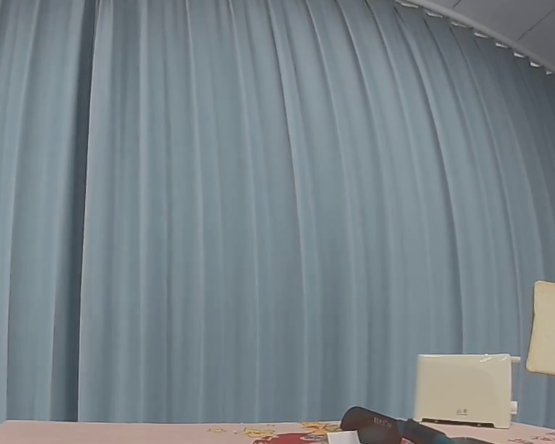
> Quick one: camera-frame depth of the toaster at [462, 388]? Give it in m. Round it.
0.8 m.
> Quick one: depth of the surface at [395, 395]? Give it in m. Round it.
1.5 m.
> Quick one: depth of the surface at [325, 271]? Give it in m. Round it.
1.5 m.
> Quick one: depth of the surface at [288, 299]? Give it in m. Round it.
1.4 m.
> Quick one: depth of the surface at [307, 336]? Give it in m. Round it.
1.4 m.
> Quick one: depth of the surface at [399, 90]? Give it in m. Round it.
2.0 m.
